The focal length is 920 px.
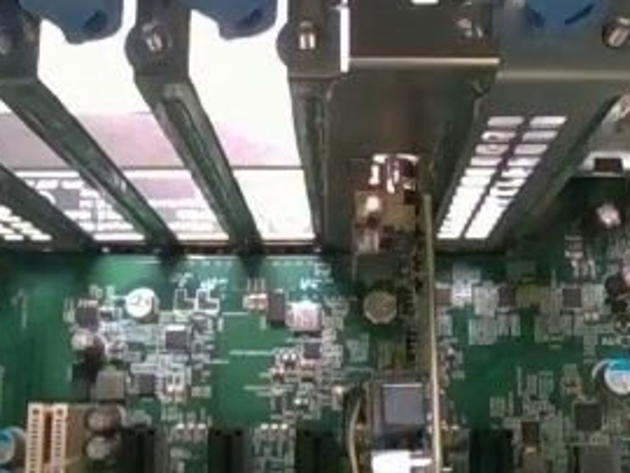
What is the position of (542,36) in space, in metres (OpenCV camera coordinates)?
(0.030, -0.026, 0.120)

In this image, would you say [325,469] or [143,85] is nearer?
[143,85]

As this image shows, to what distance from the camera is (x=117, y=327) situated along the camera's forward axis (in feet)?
0.736

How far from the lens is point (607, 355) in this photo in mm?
218

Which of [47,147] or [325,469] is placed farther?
[325,469]

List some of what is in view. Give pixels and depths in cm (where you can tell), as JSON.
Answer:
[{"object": "motherboard", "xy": [208, 362], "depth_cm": 22.2}, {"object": "gpu", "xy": [400, 436]}]

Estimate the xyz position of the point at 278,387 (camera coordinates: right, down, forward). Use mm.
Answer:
(-9, 37, 220)

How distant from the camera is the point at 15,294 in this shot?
22.7 cm

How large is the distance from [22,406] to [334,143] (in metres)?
0.118

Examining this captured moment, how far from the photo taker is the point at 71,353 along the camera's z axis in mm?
223

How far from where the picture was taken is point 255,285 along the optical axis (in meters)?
0.226

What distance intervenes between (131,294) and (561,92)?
0.133 m

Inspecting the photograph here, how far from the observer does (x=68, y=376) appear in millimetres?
222

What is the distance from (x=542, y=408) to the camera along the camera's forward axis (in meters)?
0.216

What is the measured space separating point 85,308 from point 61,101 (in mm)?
100

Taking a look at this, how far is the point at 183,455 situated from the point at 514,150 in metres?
0.114

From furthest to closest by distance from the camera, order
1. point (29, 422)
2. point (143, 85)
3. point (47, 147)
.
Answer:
point (29, 422) > point (47, 147) > point (143, 85)

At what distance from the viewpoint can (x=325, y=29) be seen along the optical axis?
0.401 feet
